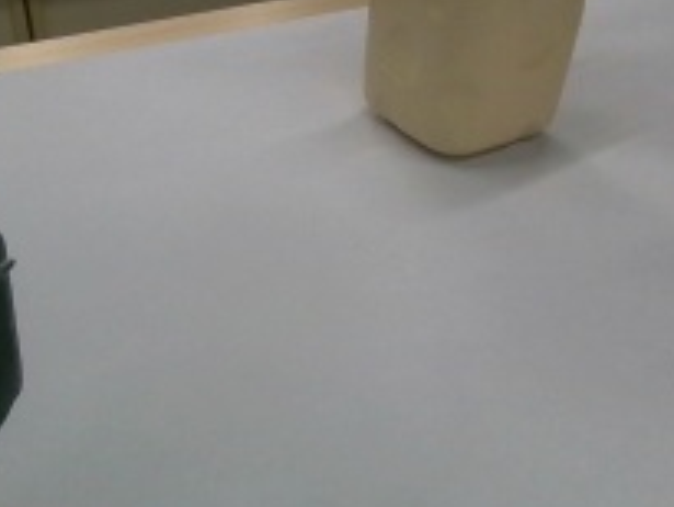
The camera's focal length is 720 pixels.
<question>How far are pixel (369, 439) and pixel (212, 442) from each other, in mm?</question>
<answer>around 46 mm</answer>
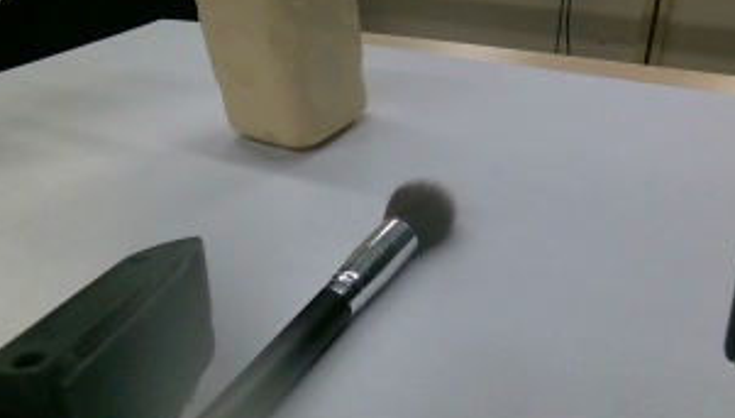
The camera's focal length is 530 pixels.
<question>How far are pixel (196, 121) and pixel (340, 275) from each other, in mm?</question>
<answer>around 249 mm</answer>
